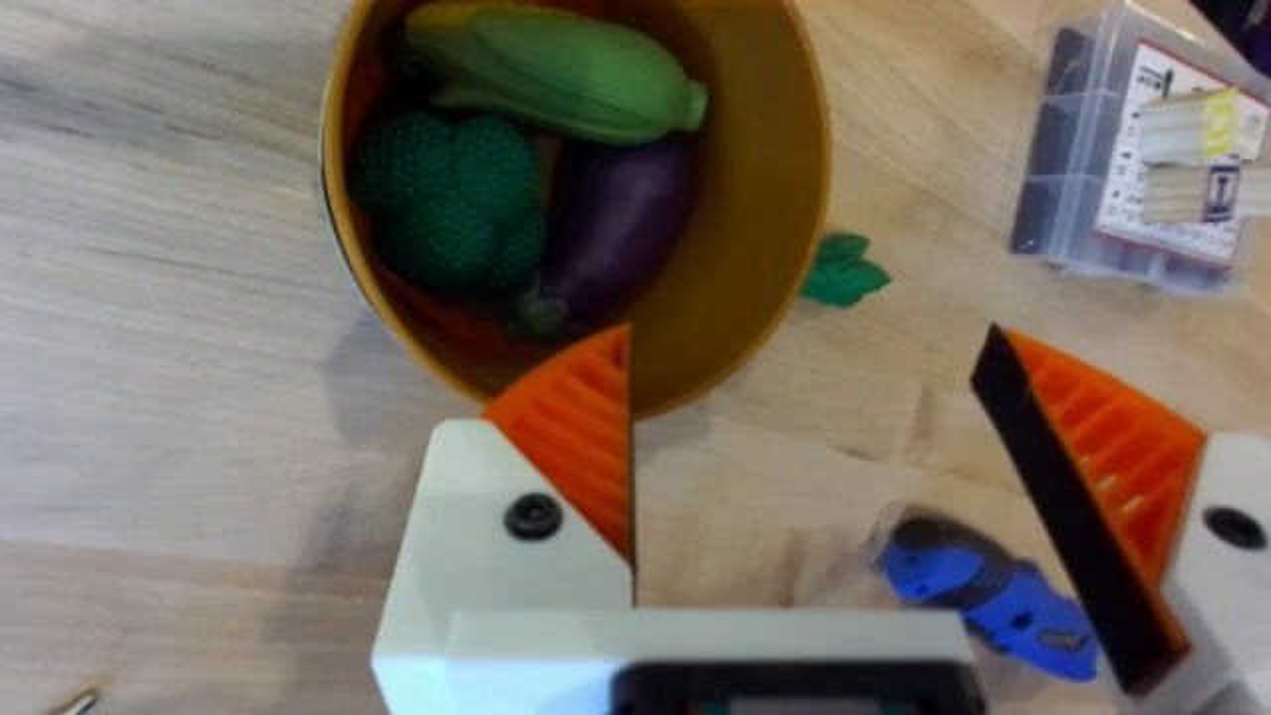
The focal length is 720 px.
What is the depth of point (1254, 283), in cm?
54.8
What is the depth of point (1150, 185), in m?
0.392
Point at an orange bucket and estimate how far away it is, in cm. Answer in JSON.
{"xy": [711, 304], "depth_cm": 23.9}
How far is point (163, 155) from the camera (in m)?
0.222
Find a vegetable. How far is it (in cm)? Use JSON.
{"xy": [624, 185], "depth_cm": 24.0}
